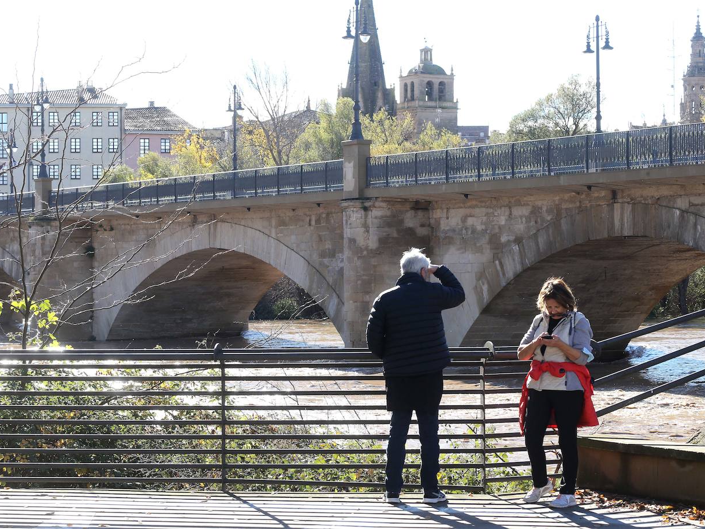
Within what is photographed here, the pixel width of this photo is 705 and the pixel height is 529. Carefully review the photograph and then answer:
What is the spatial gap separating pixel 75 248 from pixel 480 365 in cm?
2929

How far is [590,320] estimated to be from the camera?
2431cm

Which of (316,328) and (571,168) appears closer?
(571,168)

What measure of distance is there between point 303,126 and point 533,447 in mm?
70588

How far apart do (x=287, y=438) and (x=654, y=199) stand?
41.4ft

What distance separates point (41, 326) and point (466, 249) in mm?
13090

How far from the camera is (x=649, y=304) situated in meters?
24.8

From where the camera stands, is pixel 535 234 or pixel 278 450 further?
pixel 535 234

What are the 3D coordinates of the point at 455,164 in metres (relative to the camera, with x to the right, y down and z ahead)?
(2.02, -1.95, 20.59)

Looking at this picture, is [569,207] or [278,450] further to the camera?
[569,207]

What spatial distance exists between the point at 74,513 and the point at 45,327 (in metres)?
4.26

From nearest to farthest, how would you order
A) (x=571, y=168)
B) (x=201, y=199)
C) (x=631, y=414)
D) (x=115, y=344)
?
(x=631, y=414), (x=571, y=168), (x=201, y=199), (x=115, y=344)

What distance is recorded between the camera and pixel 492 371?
22366 millimetres

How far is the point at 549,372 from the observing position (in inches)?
238

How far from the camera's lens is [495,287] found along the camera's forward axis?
2107 centimetres

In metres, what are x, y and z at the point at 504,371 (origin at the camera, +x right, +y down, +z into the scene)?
(3.27, 2.30, 22.77)

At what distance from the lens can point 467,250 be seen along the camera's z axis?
21.7 meters

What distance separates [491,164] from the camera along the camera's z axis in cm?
1985

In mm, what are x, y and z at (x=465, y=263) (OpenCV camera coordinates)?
(2329, -18, 21737)

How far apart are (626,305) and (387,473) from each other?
1899 centimetres

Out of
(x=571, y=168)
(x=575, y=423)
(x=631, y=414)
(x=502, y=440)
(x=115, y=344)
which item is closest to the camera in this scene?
(x=575, y=423)

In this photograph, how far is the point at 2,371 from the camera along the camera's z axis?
28.8ft

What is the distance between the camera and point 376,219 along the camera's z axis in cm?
2207
